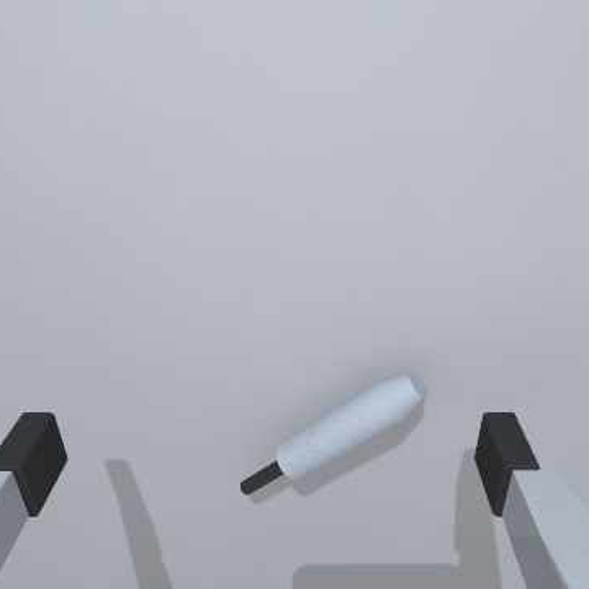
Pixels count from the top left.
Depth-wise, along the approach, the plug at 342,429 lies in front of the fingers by 7 mm.
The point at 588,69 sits 87 mm from the camera.
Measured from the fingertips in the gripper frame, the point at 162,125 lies 17 mm to the left, 63 mm up and 12 mm forward.
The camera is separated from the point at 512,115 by 91 mm.
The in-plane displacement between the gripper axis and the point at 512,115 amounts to 43 mm to the right and 65 mm up.
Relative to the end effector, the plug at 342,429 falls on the right.
